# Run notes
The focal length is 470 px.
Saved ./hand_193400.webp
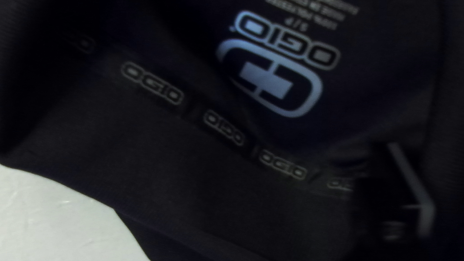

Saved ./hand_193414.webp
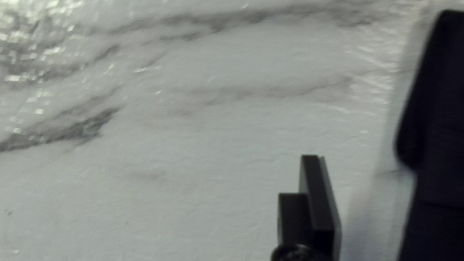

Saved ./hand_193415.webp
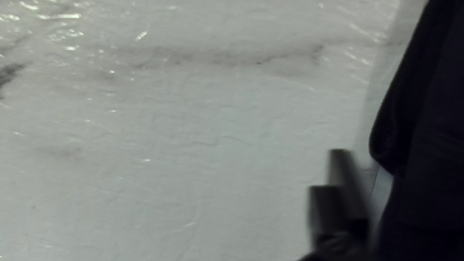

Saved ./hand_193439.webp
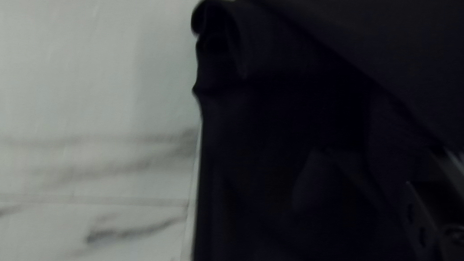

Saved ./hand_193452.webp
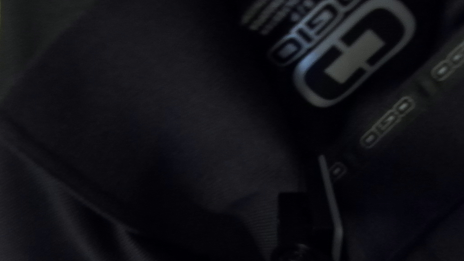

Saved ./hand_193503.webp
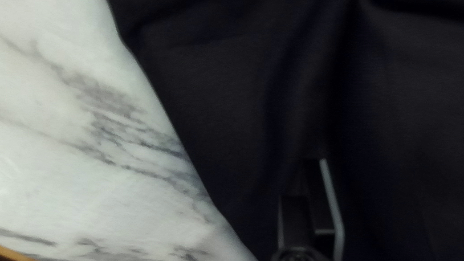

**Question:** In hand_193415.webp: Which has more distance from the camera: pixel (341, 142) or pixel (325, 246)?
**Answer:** Pixel (341, 142), I'd say.

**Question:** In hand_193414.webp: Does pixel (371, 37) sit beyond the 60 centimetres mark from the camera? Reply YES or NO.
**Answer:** NO

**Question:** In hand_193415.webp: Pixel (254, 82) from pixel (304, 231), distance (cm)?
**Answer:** ~6.5 centimetres

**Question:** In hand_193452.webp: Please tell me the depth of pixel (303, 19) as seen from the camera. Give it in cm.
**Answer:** I'd estimate 15.2 centimetres.

